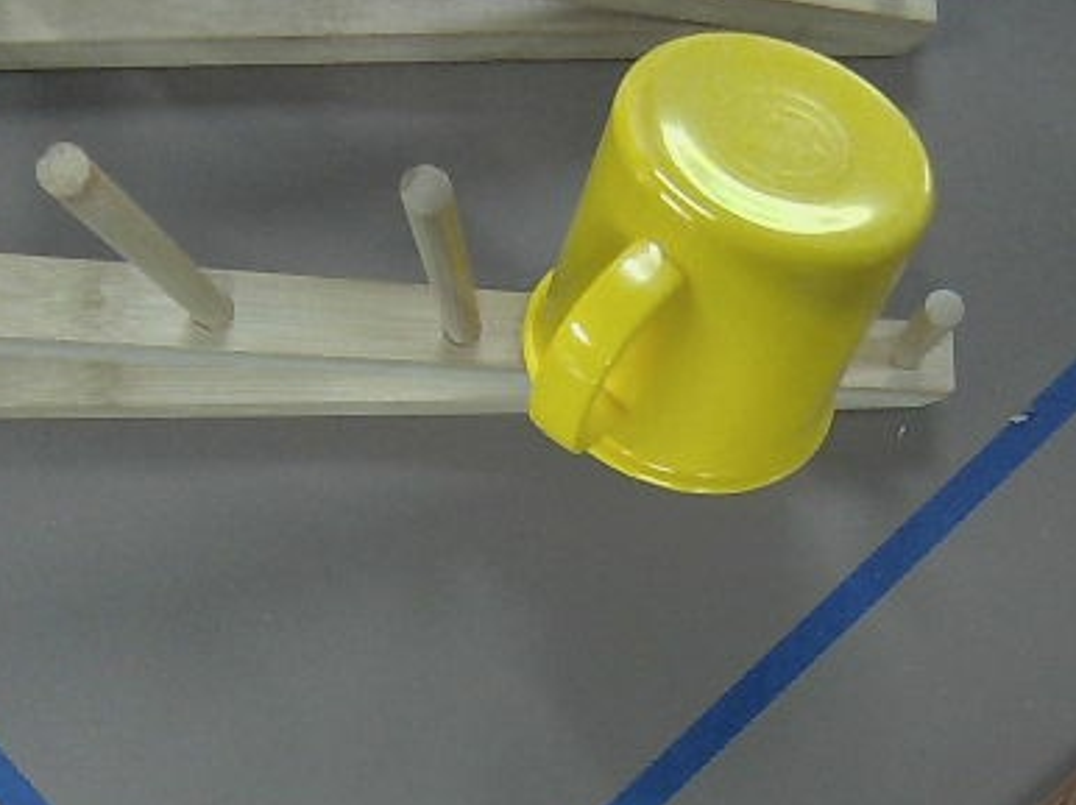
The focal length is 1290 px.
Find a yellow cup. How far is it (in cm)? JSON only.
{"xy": [754, 215], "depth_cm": 23.6}
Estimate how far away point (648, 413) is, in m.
0.27
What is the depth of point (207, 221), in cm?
35.7
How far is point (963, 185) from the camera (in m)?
0.35
